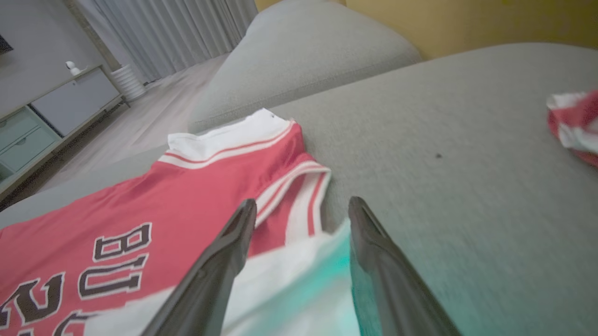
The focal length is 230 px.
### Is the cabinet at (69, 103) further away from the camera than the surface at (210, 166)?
Yes

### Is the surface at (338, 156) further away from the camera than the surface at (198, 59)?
No

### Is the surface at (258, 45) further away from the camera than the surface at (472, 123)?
Yes

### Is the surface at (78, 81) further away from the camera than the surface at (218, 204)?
Yes

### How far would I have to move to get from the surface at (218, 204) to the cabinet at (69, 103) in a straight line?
Around 270.3 cm.

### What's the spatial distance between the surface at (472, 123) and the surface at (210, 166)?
Approximately 22.5 cm.

